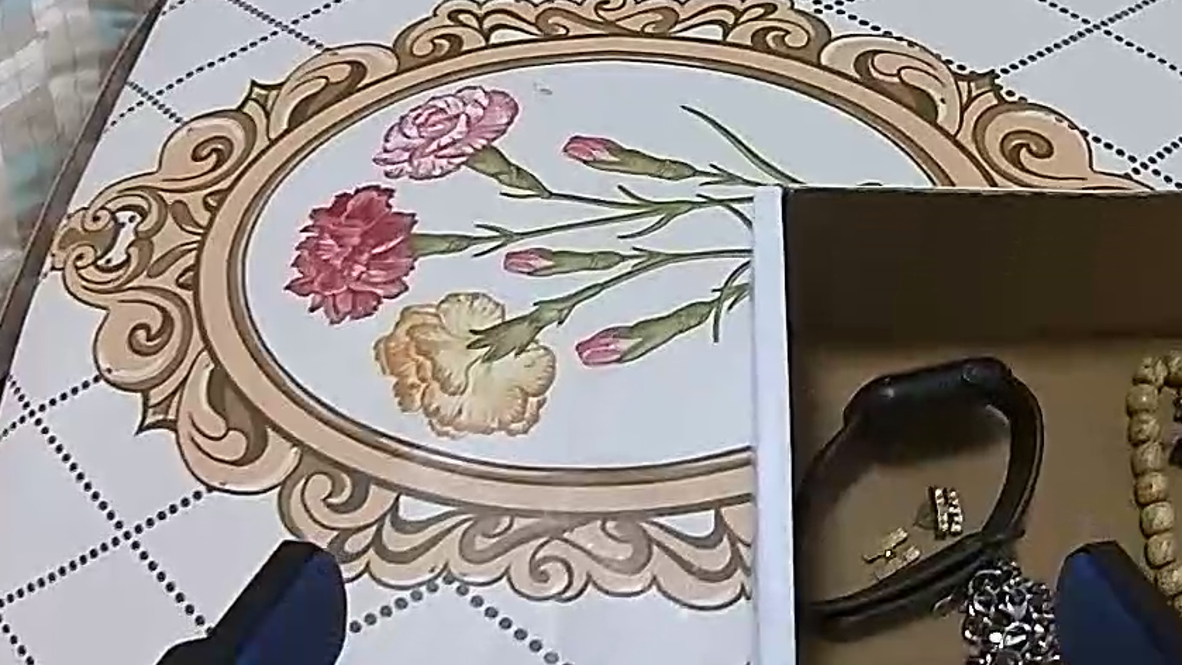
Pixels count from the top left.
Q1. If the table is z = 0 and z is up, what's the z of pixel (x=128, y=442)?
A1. approximately 0 mm

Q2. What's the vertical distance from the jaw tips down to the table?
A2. approximately 81 mm

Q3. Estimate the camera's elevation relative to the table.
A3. approximately 213 mm

